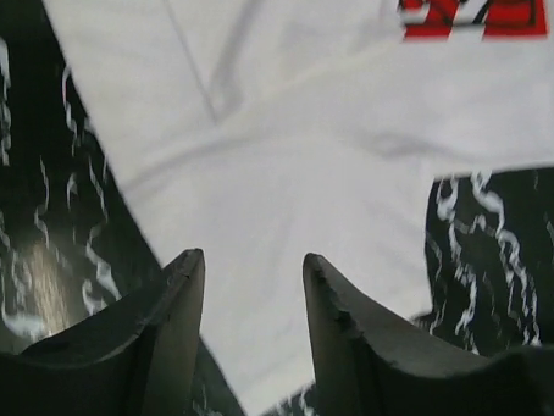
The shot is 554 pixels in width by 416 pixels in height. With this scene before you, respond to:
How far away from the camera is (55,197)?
1.085ft

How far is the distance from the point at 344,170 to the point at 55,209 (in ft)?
0.73

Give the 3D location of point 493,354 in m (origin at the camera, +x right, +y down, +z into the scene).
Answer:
(0.196, 0.133, 0.436)

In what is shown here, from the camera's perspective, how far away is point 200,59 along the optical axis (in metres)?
0.35

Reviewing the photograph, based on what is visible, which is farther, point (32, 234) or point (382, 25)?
point (382, 25)

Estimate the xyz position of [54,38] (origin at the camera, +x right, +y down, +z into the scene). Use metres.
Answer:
(-0.157, -0.120, 0.327)

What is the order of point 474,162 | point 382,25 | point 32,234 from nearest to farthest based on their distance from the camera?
point 32,234 < point 382,25 < point 474,162

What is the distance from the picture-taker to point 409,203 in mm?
405

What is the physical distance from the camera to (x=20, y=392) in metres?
0.04

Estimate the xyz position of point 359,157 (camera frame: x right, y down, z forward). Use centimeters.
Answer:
(6.7, -4.1, 39.1)

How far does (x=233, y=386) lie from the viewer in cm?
36.9

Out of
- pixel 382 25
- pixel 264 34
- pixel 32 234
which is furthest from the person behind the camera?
pixel 382 25

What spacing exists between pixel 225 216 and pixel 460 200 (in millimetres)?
209

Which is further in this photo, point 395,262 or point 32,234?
point 395,262

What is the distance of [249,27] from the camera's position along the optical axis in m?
0.36

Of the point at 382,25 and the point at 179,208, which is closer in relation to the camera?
the point at 179,208

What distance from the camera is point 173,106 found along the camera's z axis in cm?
34.9

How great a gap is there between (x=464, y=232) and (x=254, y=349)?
0.21 meters

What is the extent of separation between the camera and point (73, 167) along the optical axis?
33.3 cm

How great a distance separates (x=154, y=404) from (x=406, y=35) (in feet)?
1.27

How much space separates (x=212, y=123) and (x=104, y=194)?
0.312ft

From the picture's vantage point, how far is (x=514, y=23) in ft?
1.40

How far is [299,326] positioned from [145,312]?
302 mm
